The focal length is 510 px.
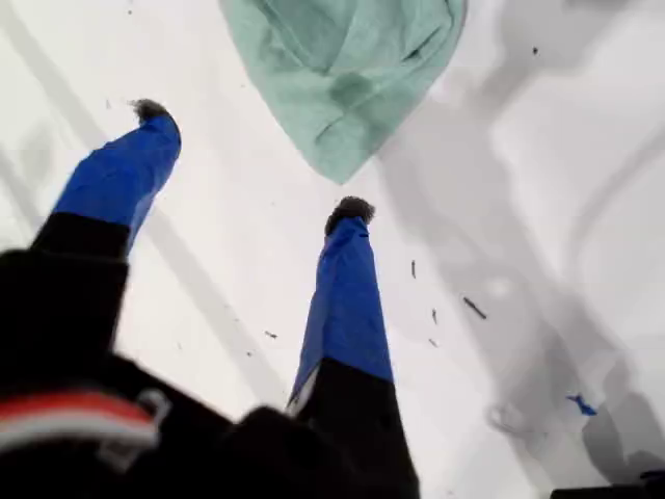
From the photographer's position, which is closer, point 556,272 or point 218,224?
point 556,272

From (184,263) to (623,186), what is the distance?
0.310m

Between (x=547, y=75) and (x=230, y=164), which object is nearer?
(x=547, y=75)

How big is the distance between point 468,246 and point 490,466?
0.131 meters

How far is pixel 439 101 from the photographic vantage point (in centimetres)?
24.6

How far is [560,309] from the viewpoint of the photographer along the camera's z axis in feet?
0.808

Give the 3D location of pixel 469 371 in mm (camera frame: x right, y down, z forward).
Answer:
(78, 67, 285)

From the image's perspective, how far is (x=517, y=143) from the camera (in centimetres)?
23.2

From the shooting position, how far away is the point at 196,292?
410 mm

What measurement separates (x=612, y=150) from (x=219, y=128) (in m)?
0.235

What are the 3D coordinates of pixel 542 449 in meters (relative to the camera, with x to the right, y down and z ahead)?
(0.113, 0.105, 0.273)

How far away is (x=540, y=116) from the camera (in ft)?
0.729

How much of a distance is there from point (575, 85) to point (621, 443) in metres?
0.171

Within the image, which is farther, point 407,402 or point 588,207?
point 407,402

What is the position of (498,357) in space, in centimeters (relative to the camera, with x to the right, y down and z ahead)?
(9.0, 5.7, 27.3)

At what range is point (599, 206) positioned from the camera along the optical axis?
0.221 m

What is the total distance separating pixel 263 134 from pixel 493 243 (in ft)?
0.517

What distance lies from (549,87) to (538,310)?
0.345ft

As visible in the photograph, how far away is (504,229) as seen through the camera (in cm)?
25.0

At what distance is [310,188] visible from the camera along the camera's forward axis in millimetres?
317

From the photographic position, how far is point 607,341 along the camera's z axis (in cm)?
23.8
